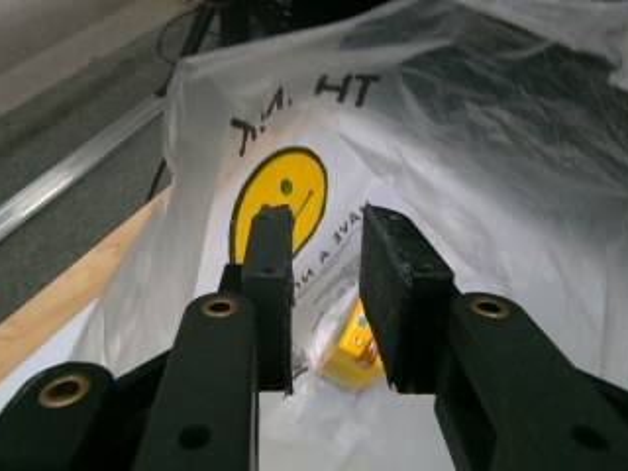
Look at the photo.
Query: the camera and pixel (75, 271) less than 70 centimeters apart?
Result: yes
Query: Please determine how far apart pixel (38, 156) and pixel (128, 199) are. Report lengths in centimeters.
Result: ~34 centimeters
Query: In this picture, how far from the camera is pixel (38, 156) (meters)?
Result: ~1.27 meters
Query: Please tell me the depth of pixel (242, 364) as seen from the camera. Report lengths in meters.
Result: ~0.06 meters
